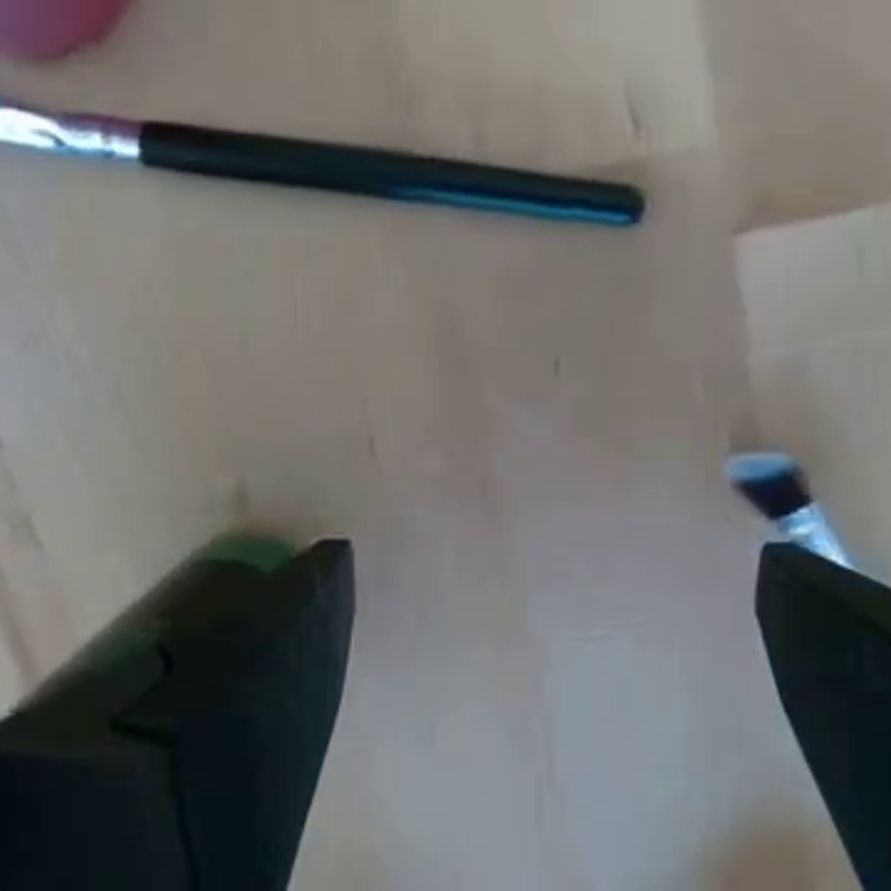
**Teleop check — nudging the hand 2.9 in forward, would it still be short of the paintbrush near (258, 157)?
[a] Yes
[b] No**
[b] No

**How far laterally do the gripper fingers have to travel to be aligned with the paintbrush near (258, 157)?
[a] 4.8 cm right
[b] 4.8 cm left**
[b] 4.8 cm left

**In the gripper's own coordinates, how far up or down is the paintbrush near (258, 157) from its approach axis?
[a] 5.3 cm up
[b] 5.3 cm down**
[a] 5.3 cm up

